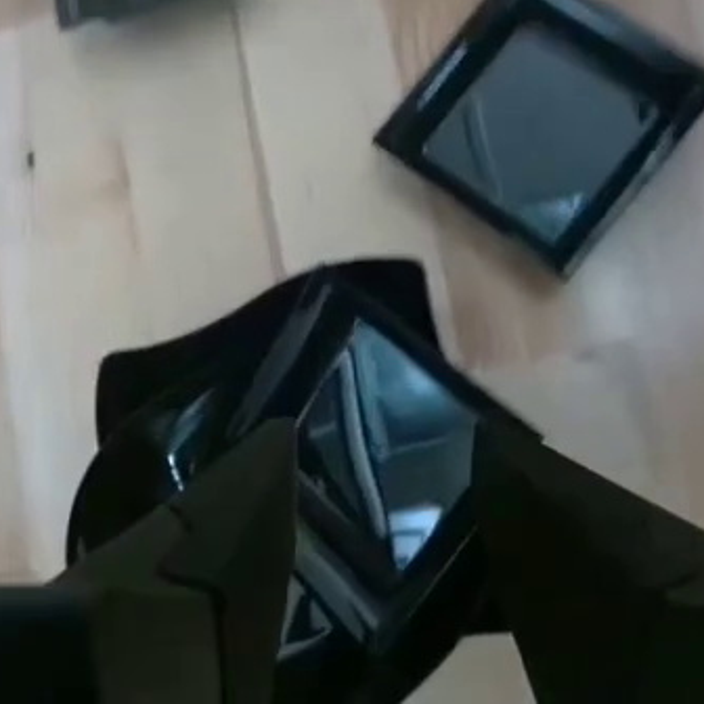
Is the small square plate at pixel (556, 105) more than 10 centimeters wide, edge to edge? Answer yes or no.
No.
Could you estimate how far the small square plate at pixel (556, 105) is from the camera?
17.7 centimeters.
